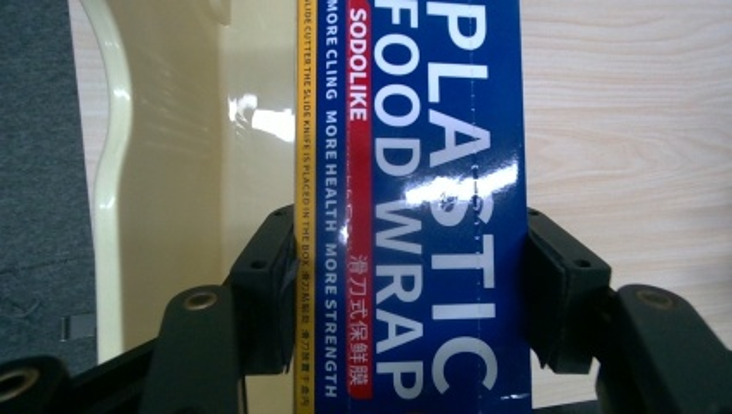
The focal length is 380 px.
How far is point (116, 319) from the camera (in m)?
0.158
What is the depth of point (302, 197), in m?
0.086
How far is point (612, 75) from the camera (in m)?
0.357
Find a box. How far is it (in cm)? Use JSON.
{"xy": [410, 199], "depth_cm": 8.6}
